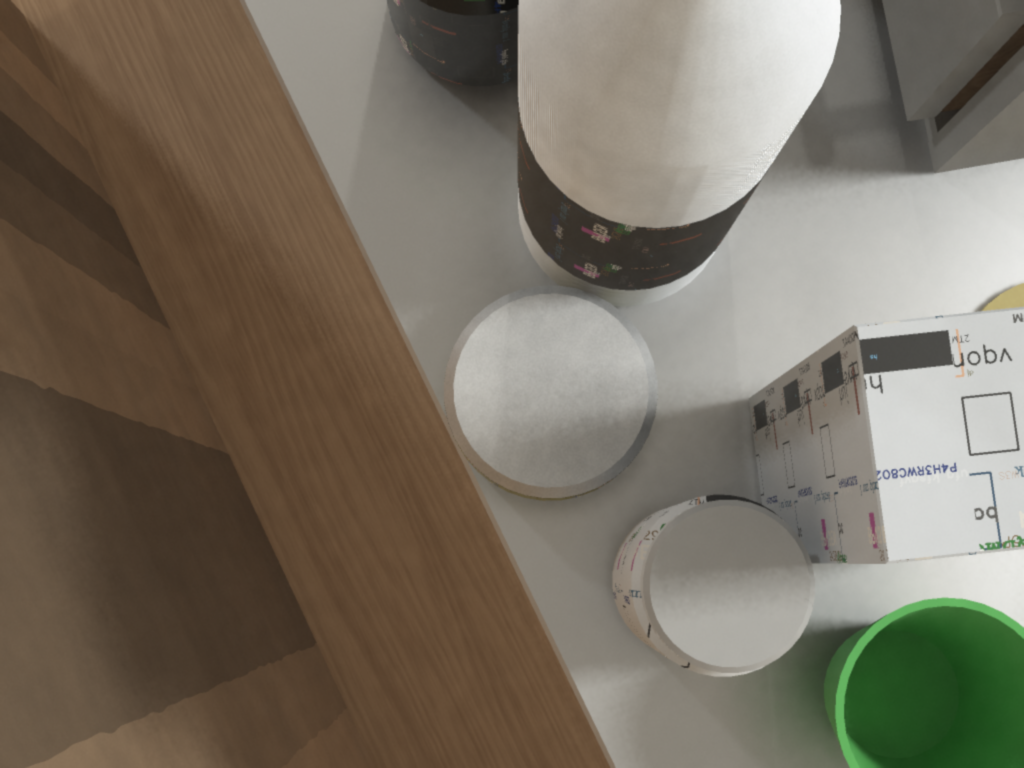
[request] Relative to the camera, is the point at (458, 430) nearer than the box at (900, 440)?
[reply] nope
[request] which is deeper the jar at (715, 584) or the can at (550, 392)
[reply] the can
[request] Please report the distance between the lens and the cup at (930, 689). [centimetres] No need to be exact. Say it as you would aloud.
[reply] sixty-three centimetres
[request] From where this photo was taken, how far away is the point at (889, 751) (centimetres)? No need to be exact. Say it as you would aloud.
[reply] sixty-two centimetres
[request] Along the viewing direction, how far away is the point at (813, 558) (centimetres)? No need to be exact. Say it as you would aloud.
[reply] fifty-four centimetres
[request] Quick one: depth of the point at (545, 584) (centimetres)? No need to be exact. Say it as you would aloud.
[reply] sixty-four centimetres
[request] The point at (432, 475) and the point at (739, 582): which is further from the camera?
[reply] the point at (432, 475)
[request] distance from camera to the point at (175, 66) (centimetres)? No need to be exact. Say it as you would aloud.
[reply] one hundred forty-seven centimetres
